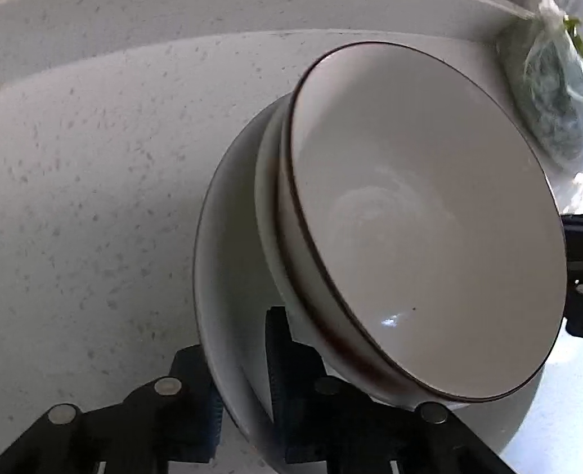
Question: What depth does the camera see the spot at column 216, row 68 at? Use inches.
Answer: 7.9 inches

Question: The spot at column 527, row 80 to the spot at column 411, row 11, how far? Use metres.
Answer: 0.166 metres

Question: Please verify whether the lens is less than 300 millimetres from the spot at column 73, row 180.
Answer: Yes

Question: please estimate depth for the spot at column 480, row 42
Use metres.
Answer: 0.345 metres

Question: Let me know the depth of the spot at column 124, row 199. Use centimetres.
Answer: 15.9 centimetres

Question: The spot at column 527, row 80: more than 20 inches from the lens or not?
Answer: No

